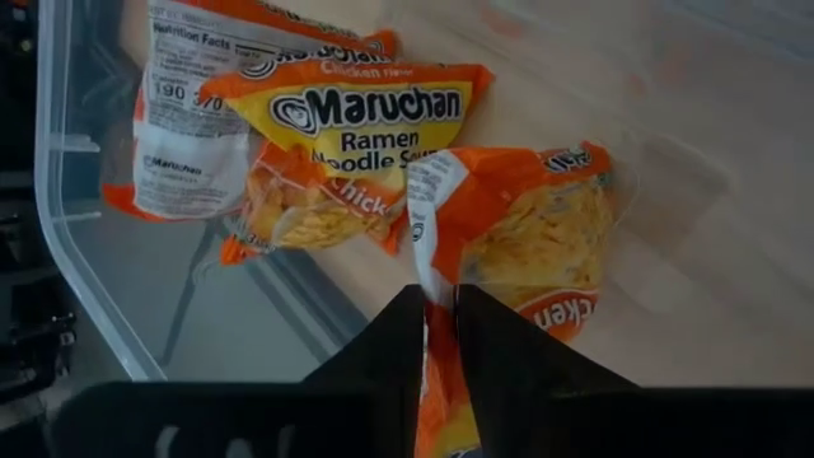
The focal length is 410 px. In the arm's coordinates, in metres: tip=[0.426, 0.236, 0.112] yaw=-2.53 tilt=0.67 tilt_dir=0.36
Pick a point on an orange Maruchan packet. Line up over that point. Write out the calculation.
Orange Maruchan packet: at (522, 235)
Where the gripper would land: (572, 239)
Error right in the image ~ 0.010 m, after correcting for the viewing angle (in raw pixels, the point is left of the landing spot)
Error up in the image ~ 0.016 m
Image right, in the arm's axes = (cos(yaw), sin(yaw)) = (cos(-2.53), sin(-2.53)) = (-0.819, -0.574)
Image up, in the arm's axes = (-sin(yaw), cos(yaw)) = (0.574, -0.819)
Move = error right * image right + error up * image up = 0.010 * (-0.819, -0.574) + 0.016 * (0.574, -0.819) = (0.001, -0.019) m
Target = tip + move = (0.426, 0.236) + (0.001, -0.019) = (0.427, 0.217) m
Length of the move = sqrt(0.001**2 + (-0.019)**2) = 0.019 m
Lined up before moving (within 0.02 m)? 0.019 < 0.02, so yes
